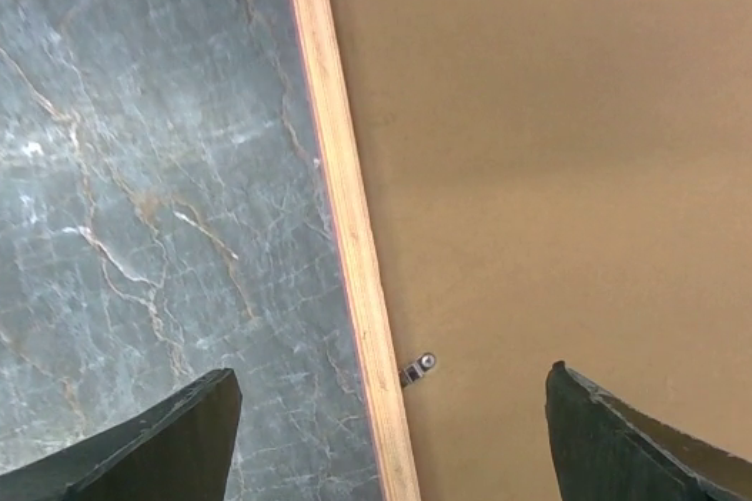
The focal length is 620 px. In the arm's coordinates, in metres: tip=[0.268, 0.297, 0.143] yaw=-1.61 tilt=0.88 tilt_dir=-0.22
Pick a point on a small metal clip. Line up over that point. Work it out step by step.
Small metal clip: pixel (415, 370)
Where the gripper would land: (331, 339)
Offset right in the image ≈ 0.037 m
Offset up in the image ≈ -0.015 m
Image right, in the arm's axes = (cos(yaw), sin(yaw)) = (cos(-1.61), sin(-1.61)) = (-0.039, -0.999)
Image up, in the arm's axes = (-sin(yaw), cos(yaw)) = (0.999, -0.039)
Move = offset right * image right + offset up * image up = 0.037 * (-0.039, -0.999) + (-0.015) * (0.999, -0.039) = (-0.016, -0.036) m
New position = tip + move = (0.268, 0.297) + (-0.016, -0.036) = (0.252, 0.261) m
Length of the move = sqrt((-0.016)^2 + (-0.036)^2) = 0.039 m
Lined up before moving (within 0.02 m)? 0.039 >= 0.02, so no
